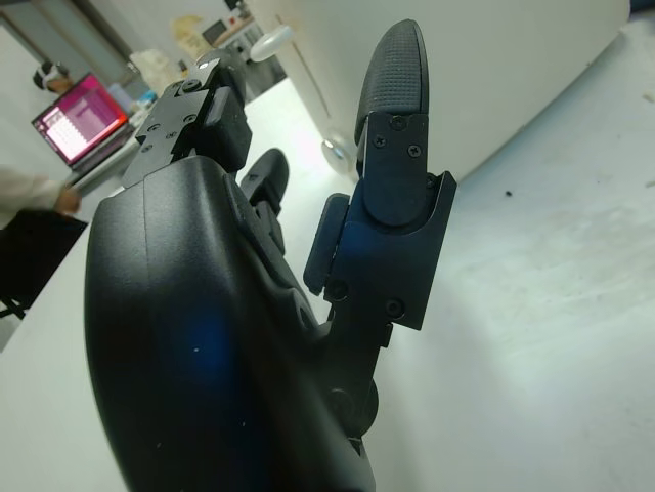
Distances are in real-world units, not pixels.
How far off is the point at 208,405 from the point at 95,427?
241mm

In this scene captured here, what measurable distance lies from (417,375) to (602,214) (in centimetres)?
10.5

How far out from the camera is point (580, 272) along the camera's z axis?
119mm

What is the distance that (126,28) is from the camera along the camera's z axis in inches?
85.70

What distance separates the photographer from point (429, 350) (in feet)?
0.432

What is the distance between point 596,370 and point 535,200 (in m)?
0.080

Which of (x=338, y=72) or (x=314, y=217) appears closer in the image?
(x=338, y=72)

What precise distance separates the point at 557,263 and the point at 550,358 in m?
0.040

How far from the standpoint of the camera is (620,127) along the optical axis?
148 millimetres

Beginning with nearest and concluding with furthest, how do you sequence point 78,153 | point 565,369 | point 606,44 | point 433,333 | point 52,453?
1. point 565,369
2. point 433,333
3. point 606,44
4. point 52,453
5. point 78,153

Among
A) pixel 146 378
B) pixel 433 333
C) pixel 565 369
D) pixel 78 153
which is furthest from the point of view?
pixel 78 153

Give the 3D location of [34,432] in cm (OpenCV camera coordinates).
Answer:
(-24.6, 16.8, 25.3)

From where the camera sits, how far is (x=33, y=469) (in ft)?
0.728

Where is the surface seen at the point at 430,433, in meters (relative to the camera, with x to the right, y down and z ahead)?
(0.042, 0.073, 0.113)

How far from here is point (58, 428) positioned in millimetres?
238

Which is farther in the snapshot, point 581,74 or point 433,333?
point 581,74

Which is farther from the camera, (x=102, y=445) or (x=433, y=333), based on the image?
(x=102, y=445)

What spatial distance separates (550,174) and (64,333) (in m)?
0.466

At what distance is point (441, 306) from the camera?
14.0 cm

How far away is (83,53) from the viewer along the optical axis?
1.876m

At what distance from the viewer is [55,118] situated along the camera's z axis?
33.06 inches

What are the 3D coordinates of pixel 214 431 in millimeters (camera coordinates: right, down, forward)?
(-18, 32, 51)

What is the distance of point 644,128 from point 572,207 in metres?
0.057
